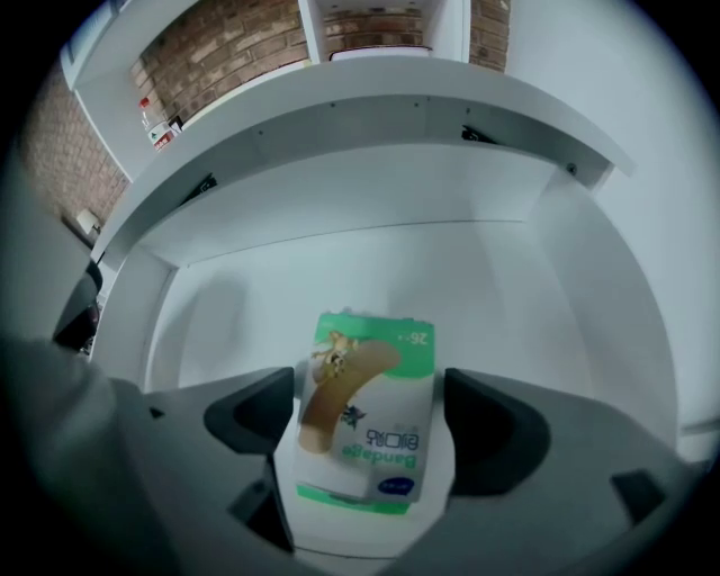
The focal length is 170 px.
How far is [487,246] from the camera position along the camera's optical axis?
0.460 ft

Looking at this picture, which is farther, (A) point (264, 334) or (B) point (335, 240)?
(B) point (335, 240)

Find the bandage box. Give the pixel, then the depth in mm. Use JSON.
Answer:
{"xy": [363, 383], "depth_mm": 82}

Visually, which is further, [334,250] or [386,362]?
[334,250]

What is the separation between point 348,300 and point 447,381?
0.087m

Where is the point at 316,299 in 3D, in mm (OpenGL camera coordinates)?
(-37, -11, -133)

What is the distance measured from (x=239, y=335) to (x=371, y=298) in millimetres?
119

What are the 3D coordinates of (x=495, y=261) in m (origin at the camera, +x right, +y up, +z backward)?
(0.122, 0.023, -0.132)

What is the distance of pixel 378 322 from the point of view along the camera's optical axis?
9.8 centimetres

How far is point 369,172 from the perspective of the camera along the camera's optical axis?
0.116 metres

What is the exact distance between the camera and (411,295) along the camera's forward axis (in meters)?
0.127

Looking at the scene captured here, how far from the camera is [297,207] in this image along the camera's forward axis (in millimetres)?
139

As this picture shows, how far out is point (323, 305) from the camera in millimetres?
130

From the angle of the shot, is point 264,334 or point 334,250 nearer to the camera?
point 264,334

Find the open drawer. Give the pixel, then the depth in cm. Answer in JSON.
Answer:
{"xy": [495, 281], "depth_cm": 12.3}

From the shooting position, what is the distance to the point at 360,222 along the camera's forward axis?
0.519ft

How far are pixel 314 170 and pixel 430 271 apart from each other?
0.121 meters

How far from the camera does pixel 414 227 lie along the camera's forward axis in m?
0.159

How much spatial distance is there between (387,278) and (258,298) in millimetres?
117
